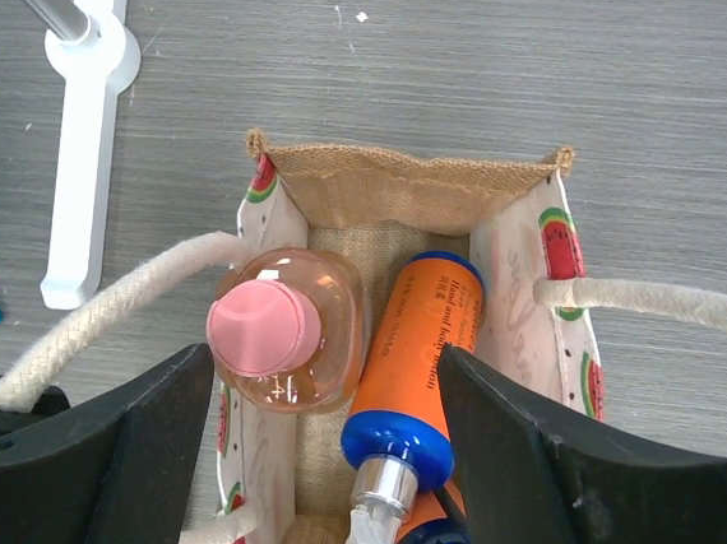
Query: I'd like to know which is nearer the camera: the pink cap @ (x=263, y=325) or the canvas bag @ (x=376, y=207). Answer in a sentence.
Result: Between the canvas bag @ (x=376, y=207) and the pink cap @ (x=263, y=325), the nearer to the camera turns out to be the pink cap.
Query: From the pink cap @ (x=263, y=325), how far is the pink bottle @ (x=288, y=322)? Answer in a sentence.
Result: The actual distance between the pink cap @ (x=263, y=325) and the pink bottle @ (x=288, y=322) is close to 0.8cm.
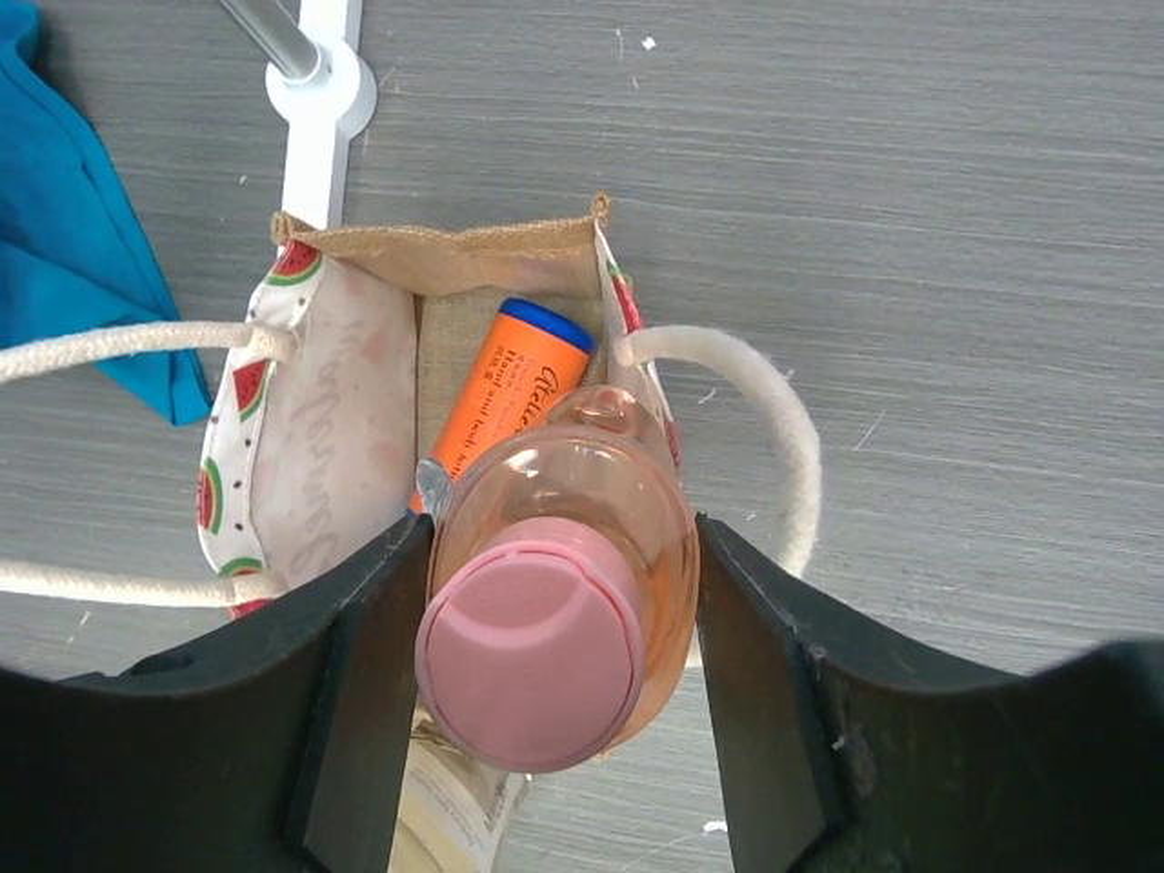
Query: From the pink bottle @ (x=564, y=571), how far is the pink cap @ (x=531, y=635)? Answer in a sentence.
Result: The actual distance between the pink bottle @ (x=564, y=571) and the pink cap @ (x=531, y=635) is close to 1.0cm.
